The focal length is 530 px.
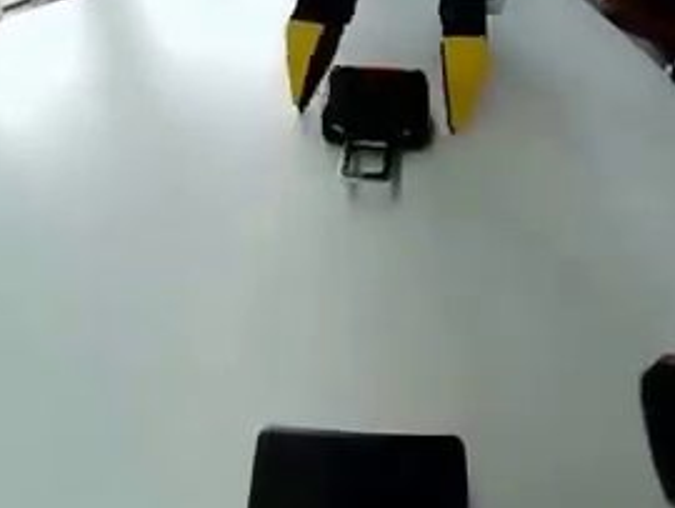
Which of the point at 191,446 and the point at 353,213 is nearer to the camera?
the point at 191,446

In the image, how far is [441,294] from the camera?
18.3 cm

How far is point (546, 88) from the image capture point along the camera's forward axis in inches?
11.87

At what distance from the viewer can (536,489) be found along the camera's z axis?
5.17 inches

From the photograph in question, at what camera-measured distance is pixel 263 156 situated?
24.8cm

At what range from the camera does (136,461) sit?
5.59 inches

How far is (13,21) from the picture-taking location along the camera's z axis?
559mm

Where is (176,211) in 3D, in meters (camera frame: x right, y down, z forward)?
(-0.069, -0.020, 0.223)

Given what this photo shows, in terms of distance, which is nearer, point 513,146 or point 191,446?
point 191,446

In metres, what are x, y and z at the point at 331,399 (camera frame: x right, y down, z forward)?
(-0.002, 0.043, 0.155)

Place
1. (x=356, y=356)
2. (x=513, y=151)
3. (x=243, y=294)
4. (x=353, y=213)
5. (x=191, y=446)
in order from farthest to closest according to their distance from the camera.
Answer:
1. (x=513, y=151)
2. (x=353, y=213)
3. (x=243, y=294)
4. (x=356, y=356)
5. (x=191, y=446)

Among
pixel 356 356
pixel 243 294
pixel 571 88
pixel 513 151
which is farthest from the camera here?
pixel 571 88

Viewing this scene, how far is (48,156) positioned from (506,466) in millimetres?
281

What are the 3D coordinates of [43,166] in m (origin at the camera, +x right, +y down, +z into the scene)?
(-0.163, -0.057, 0.266)

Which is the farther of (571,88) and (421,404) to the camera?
(571,88)

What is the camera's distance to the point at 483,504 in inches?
5.09

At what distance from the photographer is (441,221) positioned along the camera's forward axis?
211 millimetres

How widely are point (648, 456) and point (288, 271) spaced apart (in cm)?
13.9

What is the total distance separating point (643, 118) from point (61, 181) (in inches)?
13.14

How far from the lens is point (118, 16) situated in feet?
1.505

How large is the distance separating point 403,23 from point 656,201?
234 millimetres

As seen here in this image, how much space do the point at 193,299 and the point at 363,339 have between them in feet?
0.209

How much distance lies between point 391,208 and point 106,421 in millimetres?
135
